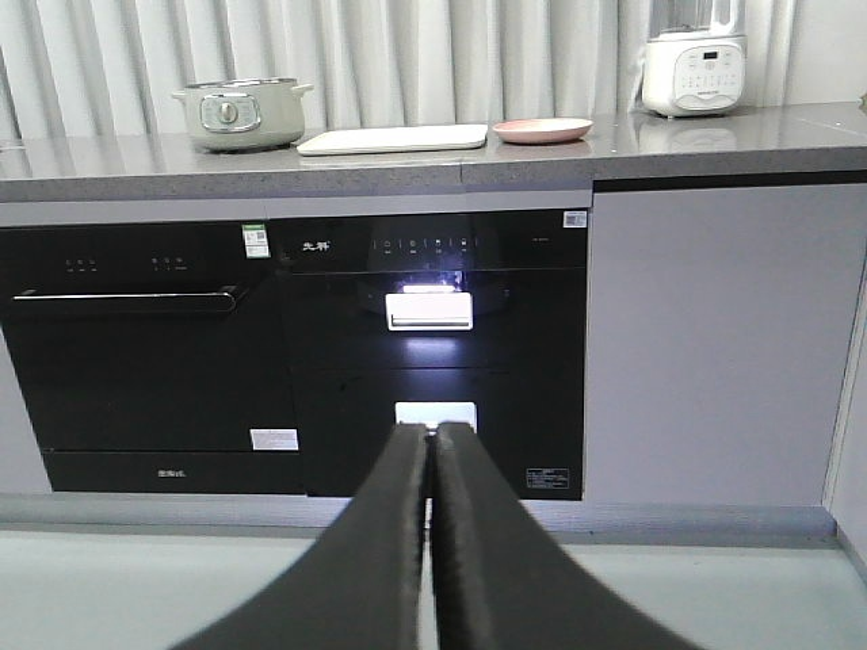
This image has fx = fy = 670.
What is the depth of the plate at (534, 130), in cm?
132.6
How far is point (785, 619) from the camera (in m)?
1.228
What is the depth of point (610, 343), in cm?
127.2
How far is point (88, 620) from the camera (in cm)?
133.0
